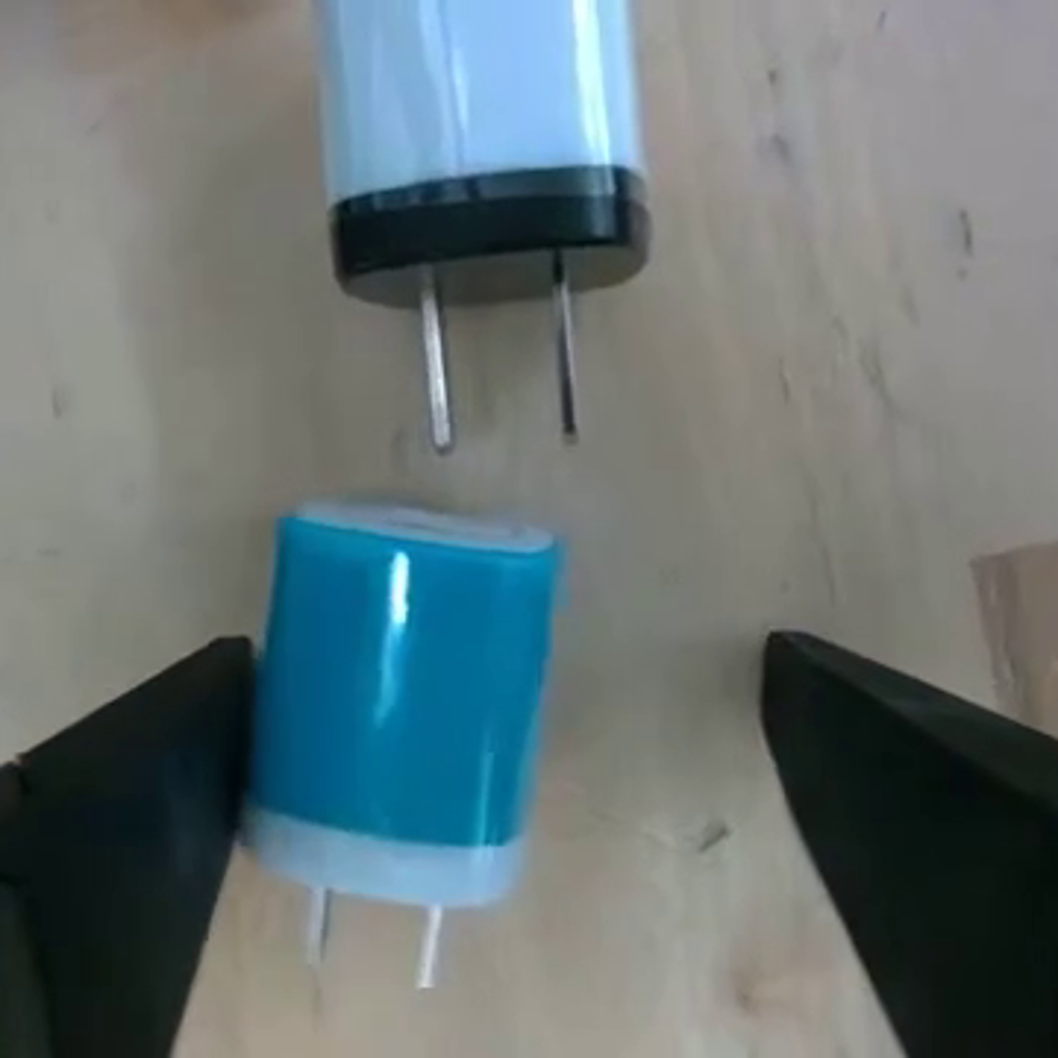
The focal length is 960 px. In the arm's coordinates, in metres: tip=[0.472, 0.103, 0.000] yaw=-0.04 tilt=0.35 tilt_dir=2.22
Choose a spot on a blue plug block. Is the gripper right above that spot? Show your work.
Blue plug block: pixel (398, 692)
Spot straight below the gripper: (531, 683)
Gap right in the image ~ -0.008 m
Gap up in the image ~ 0.006 m
Image right, in the arm's axes = (cos(yaw), sin(yaw)) = (cos(-0.04), sin(-0.04)) = (0.999, -0.040)
Image up, in the arm's axes = (-sin(yaw), cos(yaw)) = (0.040, 0.999)
Move = gap right * image right + gap up * image up = -0.008 * (0.999, -0.040) + 0.006 * (0.040, 0.999) = (-0.008, 0.006) m
Target = tip + move = (0.472, 0.103) + (-0.008, 0.006) = (0.464, 0.109) m
Length of the move = sqrt((-0.008)**2 + 0.006**2) = 0.010 m
Lined up (within 0.02 m)? 0.010 < 0.02, so yes
